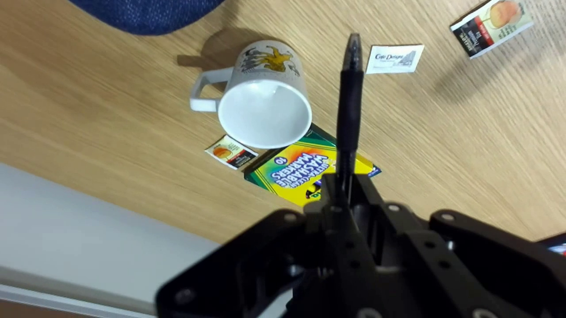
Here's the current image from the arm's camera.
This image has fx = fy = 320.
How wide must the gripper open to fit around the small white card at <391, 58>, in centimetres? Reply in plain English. The true width of the small white card at <391, 58> is 3 cm.
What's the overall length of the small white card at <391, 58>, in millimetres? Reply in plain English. At full length, the small white card at <391, 58> measures close to 56 mm.
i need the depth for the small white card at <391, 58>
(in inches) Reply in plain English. The depth of the small white card at <391, 58> is 14 in.
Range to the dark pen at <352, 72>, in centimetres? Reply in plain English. From where the picture was taken, the dark pen at <352, 72> is about 15 cm away.
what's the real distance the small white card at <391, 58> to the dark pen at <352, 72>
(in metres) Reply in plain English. A string stretched from the small white card at <391, 58> to the dark pen at <352, 72> would measure 0.25 m.
